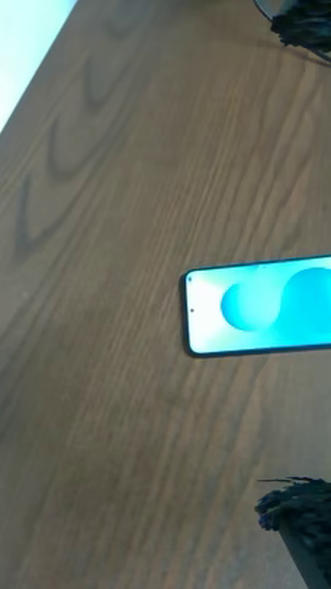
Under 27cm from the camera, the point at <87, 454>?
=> no
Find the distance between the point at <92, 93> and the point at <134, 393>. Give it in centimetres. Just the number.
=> 36.7
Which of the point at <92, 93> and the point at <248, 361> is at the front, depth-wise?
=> point at <248, 361>
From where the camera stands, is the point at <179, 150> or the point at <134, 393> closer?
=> point at <134, 393>
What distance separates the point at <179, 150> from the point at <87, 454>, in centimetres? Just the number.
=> 30.2
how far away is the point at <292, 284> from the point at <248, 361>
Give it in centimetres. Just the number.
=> 7.0
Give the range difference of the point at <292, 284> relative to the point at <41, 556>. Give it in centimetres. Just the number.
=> 5.3
